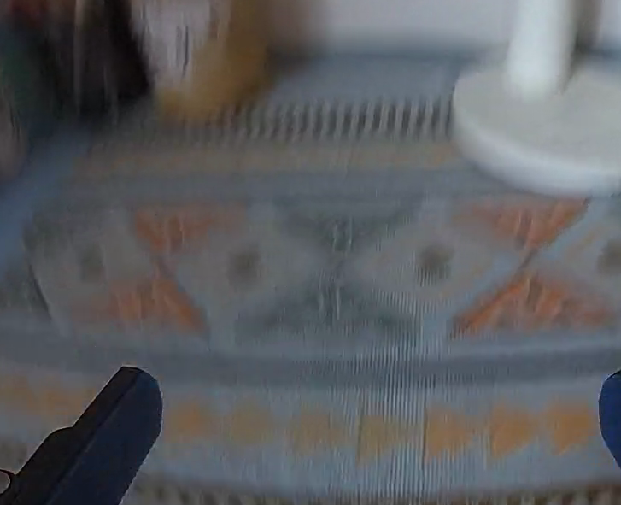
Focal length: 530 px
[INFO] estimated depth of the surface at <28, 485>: 7.2 centimetres
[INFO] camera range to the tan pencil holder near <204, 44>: 34.6 centimetres
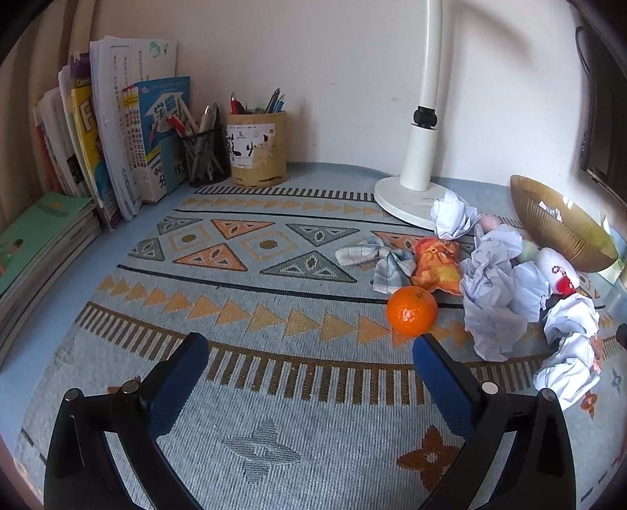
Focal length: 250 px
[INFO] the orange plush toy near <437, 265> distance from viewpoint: 20.2 centimetres
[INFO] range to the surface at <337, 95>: 35.4 centimetres
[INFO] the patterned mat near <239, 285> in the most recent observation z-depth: 20.9 centimetres
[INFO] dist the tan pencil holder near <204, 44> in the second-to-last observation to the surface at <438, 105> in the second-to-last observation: 17.9 centimetres
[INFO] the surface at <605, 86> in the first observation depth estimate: 34.6 centimetres
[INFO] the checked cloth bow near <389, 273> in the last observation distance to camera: 20.9 centimetres
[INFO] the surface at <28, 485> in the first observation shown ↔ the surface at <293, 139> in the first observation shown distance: 32.3 centimetres
